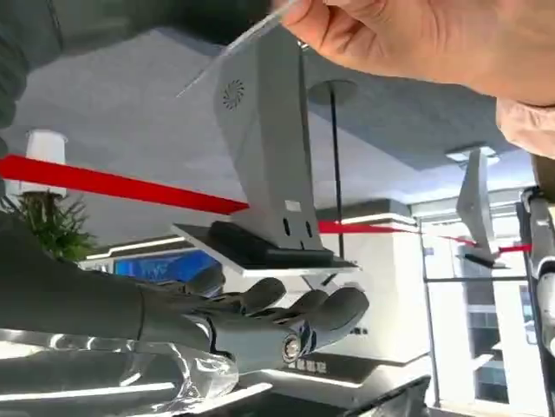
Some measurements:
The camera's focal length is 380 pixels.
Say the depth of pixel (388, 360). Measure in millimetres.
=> About 4948 millimetres
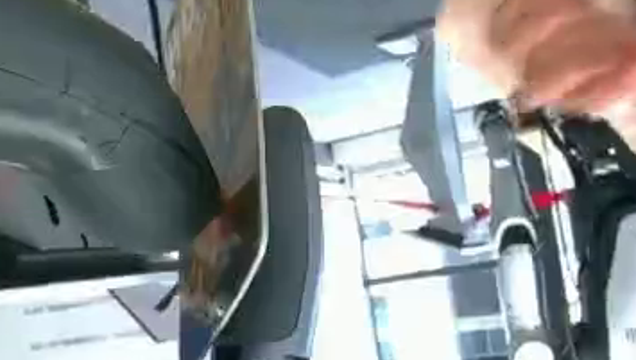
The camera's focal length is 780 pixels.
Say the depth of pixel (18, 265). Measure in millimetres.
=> About 993 millimetres
